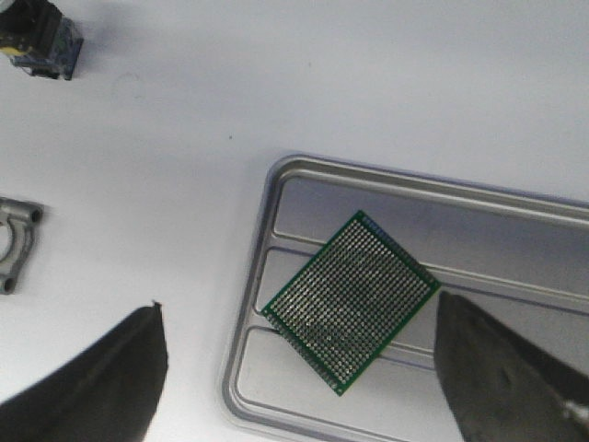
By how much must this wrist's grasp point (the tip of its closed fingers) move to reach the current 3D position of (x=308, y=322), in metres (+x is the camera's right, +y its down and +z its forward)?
(0.005, 0.027, 0.121)

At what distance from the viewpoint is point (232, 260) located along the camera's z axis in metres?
0.254

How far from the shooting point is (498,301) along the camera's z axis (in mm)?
236

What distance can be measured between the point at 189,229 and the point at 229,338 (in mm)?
66

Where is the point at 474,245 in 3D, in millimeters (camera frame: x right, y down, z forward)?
(95, 18, 244)

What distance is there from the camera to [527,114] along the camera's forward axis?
0.262 m

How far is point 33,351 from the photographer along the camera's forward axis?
0.813ft

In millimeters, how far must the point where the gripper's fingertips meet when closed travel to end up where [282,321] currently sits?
126

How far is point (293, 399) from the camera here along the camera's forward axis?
230 mm

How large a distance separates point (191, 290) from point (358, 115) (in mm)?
140

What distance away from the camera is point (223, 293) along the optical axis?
24.9 centimetres

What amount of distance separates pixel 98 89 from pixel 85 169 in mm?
54

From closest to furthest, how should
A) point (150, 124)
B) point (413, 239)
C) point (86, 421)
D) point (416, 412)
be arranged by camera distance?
point (86, 421)
point (416, 412)
point (413, 239)
point (150, 124)

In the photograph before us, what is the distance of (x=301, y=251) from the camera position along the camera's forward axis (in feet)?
0.819

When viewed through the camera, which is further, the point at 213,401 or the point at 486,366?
the point at 213,401

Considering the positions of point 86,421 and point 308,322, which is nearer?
point 86,421

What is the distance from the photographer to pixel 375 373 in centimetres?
23.0

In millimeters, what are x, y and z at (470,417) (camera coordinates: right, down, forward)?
(37, 45, 99)

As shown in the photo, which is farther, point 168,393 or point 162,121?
point 162,121

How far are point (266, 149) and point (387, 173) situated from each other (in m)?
0.073

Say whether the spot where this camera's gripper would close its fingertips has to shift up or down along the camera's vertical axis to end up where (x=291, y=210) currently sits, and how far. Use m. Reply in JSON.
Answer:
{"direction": "up", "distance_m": 0.032}

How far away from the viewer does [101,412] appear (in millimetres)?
83

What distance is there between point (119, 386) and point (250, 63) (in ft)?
0.764

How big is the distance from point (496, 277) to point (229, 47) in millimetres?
209

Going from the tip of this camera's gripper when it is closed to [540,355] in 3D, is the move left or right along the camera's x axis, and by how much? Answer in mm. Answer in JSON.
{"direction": "right", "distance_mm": 44}

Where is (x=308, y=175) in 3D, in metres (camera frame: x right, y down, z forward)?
(0.006, -0.021, 0.260)

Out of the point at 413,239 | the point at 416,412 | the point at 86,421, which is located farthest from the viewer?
the point at 413,239
